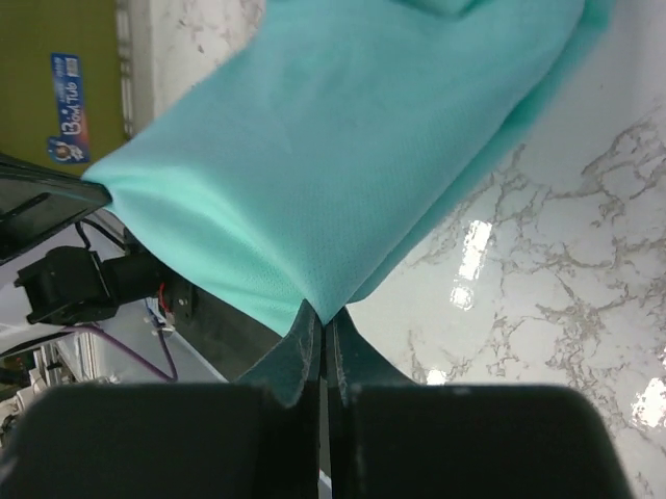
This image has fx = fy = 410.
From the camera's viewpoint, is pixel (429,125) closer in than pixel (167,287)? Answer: yes
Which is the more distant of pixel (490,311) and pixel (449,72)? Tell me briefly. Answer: Pixel (490,311).
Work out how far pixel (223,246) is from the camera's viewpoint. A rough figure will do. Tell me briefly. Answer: Somewhere near 164 mm.
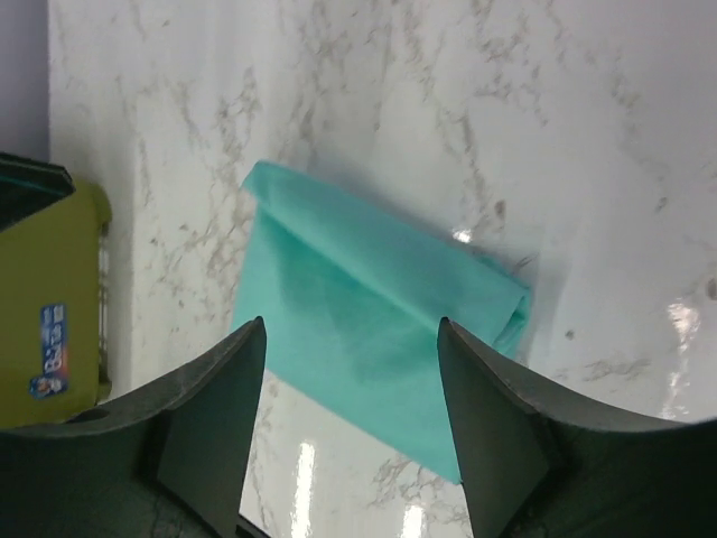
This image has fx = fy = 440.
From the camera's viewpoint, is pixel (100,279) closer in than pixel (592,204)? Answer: no
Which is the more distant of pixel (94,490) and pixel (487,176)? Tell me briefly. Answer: Pixel (487,176).
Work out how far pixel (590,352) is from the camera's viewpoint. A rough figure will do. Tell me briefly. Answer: Somewhere near 282 mm.
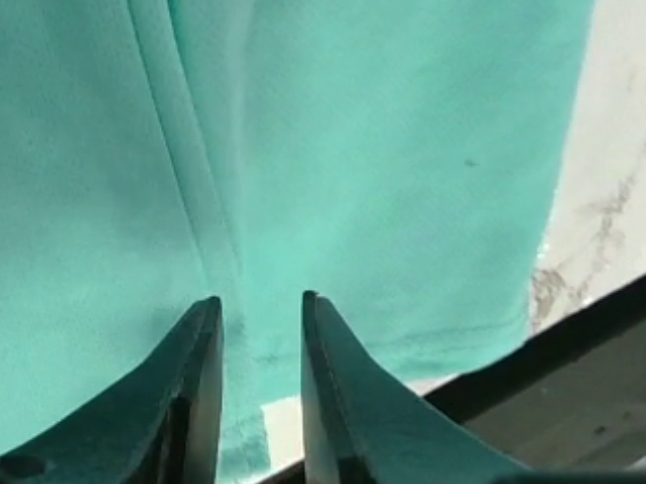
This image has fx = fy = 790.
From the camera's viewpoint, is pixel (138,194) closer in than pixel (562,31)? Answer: yes
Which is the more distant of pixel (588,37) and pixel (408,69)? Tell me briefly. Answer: Pixel (588,37).
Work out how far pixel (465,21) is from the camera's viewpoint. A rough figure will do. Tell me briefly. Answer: Somewhere near 185 mm.
